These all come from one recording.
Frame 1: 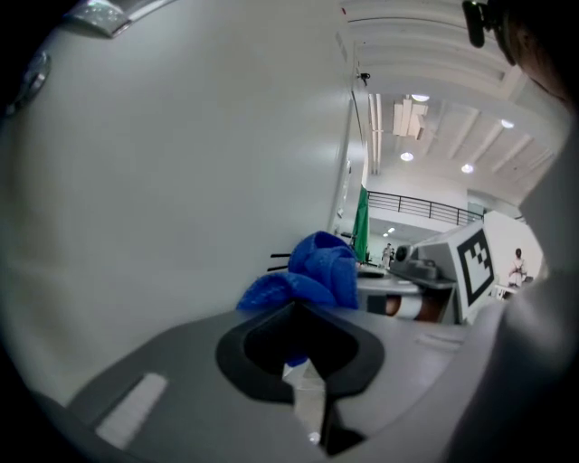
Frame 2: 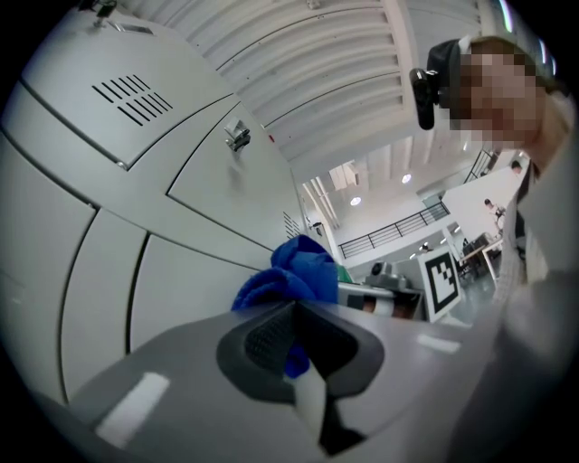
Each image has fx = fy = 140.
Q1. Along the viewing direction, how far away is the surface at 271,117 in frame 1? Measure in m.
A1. 0.07 meters

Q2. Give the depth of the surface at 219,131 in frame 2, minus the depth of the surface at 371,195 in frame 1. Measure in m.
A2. -5.12 meters

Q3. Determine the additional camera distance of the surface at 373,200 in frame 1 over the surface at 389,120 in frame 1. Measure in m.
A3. 2.43 meters

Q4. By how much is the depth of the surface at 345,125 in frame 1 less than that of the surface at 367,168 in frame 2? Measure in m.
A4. 3.97 meters

